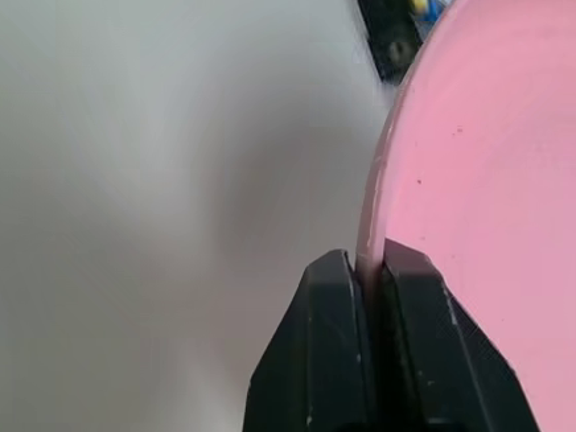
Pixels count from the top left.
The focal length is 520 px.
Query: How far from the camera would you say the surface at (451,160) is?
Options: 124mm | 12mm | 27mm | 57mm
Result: 124mm
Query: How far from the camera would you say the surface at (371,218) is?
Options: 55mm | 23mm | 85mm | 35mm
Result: 85mm
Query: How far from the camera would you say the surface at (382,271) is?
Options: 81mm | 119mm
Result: 81mm
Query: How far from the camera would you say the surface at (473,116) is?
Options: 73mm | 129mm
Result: 129mm
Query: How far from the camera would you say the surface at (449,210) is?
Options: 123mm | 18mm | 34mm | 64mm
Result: 123mm
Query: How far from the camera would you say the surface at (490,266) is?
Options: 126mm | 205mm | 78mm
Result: 126mm
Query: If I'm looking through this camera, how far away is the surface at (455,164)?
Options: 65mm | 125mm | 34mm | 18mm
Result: 125mm
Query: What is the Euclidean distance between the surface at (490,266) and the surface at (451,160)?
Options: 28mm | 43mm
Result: 28mm
